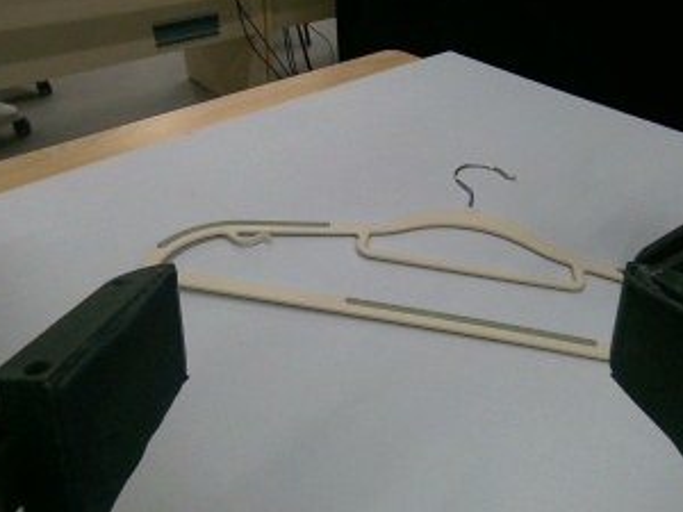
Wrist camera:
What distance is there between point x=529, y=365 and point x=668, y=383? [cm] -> 20.5 cm.
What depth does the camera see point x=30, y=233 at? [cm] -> 34.9 cm.
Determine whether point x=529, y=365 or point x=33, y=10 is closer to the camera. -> Point x=529, y=365.
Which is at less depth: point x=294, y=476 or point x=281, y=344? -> Point x=294, y=476.
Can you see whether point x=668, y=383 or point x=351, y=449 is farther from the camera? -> Point x=351, y=449.
